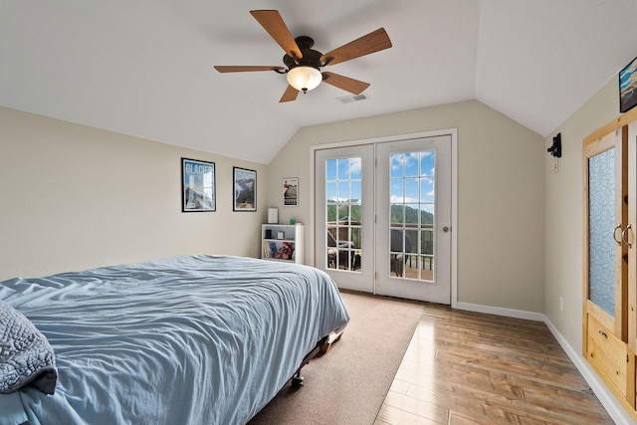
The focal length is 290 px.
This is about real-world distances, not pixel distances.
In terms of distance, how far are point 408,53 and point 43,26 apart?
259 centimetres

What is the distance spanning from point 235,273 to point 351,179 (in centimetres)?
253

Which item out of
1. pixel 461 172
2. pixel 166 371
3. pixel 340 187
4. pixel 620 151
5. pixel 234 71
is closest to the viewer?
pixel 166 371

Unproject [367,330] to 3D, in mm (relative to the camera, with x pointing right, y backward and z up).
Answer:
(484, -2852, -1164)

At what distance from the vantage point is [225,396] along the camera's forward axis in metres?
1.19

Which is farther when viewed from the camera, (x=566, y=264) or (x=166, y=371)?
(x=566, y=264)

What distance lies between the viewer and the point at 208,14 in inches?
77.4

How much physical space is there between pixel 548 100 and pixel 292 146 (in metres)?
3.23

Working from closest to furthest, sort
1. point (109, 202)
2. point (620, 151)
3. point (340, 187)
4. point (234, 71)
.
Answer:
point (620, 151) < point (234, 71) < point (109, 202) < point (340, 187)

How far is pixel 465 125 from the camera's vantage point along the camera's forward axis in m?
3.44

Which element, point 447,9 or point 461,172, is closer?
point 447,9

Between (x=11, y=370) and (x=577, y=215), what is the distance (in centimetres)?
318

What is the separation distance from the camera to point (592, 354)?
196 centimetres

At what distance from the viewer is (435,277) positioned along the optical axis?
3623 millimetres

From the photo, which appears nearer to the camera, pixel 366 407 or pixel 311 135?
pixel 366 407

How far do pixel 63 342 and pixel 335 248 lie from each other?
138 inches

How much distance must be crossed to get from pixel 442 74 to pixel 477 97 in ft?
2.56

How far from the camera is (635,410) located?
147cm

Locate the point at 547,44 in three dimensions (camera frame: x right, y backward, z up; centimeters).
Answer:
(143, -181, 105)

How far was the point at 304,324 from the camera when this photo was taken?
6.05 ft

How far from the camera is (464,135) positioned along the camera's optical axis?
345 cm

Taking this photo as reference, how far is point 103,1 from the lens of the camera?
1.84 m

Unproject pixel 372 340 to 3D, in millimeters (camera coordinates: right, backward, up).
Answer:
(495, -2646, -1172)
